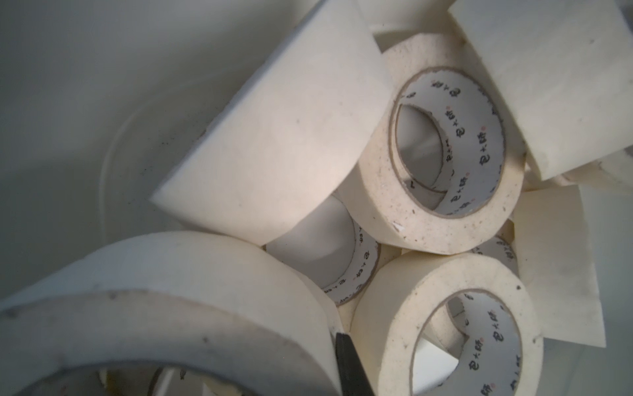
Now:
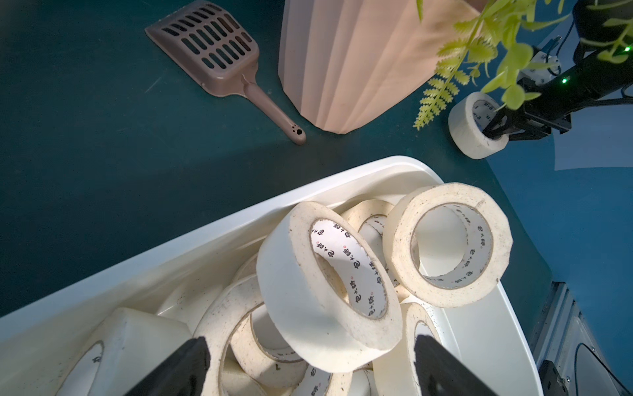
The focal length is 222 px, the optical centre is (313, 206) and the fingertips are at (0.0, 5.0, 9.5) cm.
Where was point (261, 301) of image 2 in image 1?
[444, 63]
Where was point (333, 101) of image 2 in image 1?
out of view
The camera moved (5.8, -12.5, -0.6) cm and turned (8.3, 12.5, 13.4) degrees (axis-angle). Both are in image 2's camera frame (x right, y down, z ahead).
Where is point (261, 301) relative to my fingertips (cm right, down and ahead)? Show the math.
Same point in image 1: (444, 63)
Lens distortion: small
Corrected for the turn = (444, 63) rotated by (-8.3, -12.5, -13.4) degrees = (352, 97)
Disparity in y = 97 - 301 = -204 px
Pixels from centre = 97 - 206 = -109 px
Depth = (focal length * move down - pixels from centre * move ahead) / disparity = (222 * (-12.5) - (-109) * (-0.6)) / (-204) = (-2775 - 65.4) / (-204) = -2840.4 / (-204) = 13.9 cm
Right of the camera ~ -3.3 cm
Down from the camera ~ 5.6 cm
Offset = (right, down, depth) - fingertips = (-3.3, 5.6, 13.9) - (0.0, 5.0, 9.5) = (-3.3, 0.6, 4.4) cm
Between the fingers? no
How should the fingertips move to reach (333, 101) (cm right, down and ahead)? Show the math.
Same point in image 1: out of view, so can't triangulate
Estimated depth ~ 24.5 cm
Right of the camera ~ 2.2 cm
Down from the camera ~ -10.9 cm
Offset = (right, down, depth) - fingertips = (2.2, -10.9, 24.5) - (0.0, 5.0, 9.5) = (2.2, -15.9, 15.0) cm
Between the fingers? no
